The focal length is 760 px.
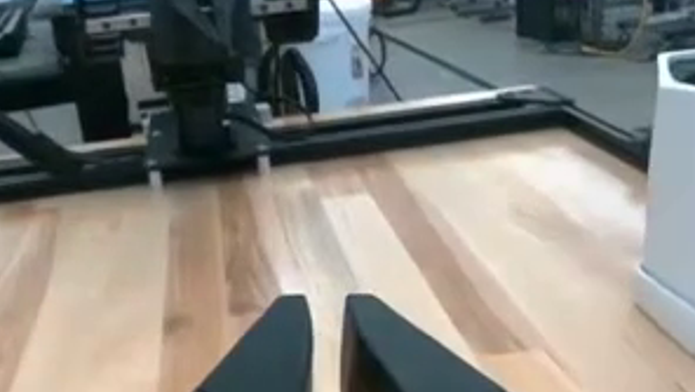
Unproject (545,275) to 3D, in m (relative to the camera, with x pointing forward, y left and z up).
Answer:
(0.516, -0.127, -0.052)

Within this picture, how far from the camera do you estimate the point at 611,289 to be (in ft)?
1.626

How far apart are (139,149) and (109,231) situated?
20.4 cm

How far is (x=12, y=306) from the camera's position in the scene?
51.5 cm

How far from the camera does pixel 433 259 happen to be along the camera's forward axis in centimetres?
54.8

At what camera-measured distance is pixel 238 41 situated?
574 mm

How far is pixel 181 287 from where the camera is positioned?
1.737ft

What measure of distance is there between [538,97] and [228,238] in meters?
0.427

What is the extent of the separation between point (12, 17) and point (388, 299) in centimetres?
108.7

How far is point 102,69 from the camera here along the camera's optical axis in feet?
3.572

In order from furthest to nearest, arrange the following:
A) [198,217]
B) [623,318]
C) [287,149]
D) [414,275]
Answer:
1. [287,149]
2. [198,217]
3. [414,275]
4. [623,318]

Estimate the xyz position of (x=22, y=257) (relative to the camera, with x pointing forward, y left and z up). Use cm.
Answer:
(59.2, 26.5, -5.0)

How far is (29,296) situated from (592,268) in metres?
0.389

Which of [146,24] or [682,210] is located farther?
[146,24]

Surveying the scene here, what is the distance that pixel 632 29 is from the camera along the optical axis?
4.987 meters

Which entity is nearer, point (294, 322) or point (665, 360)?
point (294, 322)

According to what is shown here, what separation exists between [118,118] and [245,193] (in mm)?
509

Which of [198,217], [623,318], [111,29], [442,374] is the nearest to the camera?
[442,374]

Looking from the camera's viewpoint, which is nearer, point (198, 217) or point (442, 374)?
point (442, 374)

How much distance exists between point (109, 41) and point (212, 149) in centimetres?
20.2

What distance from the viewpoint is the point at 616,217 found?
597 millimetres

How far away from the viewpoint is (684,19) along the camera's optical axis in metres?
4.844

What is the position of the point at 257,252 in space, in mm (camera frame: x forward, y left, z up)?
(577, 71, -43)
